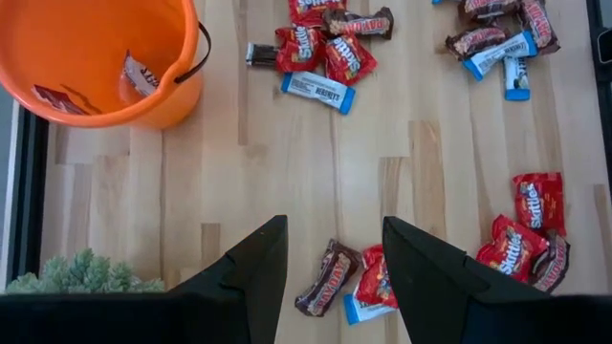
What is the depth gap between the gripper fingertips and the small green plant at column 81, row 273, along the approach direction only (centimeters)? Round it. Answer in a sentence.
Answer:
Moving straight along its axis, the tool tip reaches the level of the small green plant at column 81, row 273 after 14 centimeters.
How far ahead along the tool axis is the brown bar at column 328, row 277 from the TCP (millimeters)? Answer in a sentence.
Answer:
Along the tool axis, the brown bar at column 328, row 277 sits beyond the tool tip by 198 millimeters.
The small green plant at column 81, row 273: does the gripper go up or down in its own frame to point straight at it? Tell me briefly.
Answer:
Move down.
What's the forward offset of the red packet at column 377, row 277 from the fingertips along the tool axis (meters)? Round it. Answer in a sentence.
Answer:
Counting only the direction the gripper points, the red packet at column 377, row 277 is ahead of the jaw tips by 0.20 meters.
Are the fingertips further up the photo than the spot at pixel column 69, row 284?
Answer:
Yes.
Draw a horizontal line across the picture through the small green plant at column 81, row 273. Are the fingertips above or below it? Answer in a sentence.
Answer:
In the picture, the fingertips are above the small green plant at column 81, row 273.
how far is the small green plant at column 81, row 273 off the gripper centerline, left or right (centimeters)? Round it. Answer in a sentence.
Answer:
In the left-right direction, the small green plant at column 81, row 273 is displaced from the claw by 22 centimeters left.
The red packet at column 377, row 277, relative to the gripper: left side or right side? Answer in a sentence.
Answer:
The red packet at column 377, row 277 lies to the gripper's right.
